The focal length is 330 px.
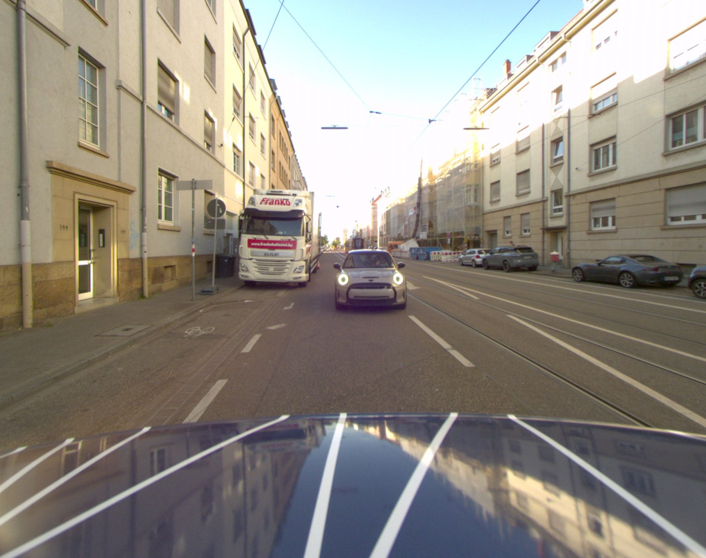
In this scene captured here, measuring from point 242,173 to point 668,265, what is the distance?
20314 mm

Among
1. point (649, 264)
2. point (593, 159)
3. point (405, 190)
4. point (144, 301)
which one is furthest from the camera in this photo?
point (405, 190)

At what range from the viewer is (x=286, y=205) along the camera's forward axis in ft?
37.6

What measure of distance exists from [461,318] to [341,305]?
2.70 m

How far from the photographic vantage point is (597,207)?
18.3m

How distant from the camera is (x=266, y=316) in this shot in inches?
316

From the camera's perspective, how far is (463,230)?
31473 millimetres

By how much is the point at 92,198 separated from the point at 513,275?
61.4 ft

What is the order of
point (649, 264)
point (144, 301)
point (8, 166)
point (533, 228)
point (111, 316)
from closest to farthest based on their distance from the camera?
1. point (8, 166)
2. point (111, 316)
3. point (144, 301)
4. point (649, 264)
5. point (533, 228)

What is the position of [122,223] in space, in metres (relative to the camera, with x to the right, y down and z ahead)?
(-5.85, -1.41, 8.05)

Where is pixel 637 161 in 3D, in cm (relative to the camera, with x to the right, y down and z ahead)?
(1362, -566, 1559)

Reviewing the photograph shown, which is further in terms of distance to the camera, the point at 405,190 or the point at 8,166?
the point at 405,190

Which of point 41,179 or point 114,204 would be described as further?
point 114,204

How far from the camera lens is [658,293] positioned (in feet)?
38.8

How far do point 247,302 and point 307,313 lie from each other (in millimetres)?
2427

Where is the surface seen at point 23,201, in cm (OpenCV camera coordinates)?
(-564, -133, 534)

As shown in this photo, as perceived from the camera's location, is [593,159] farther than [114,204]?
Yes

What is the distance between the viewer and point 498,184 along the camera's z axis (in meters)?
28.7

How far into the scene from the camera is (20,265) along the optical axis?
5277mm

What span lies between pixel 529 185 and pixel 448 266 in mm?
8405

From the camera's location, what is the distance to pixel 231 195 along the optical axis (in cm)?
1703

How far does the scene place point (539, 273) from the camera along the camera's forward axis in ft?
62.2

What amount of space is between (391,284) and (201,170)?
9947 millimetres
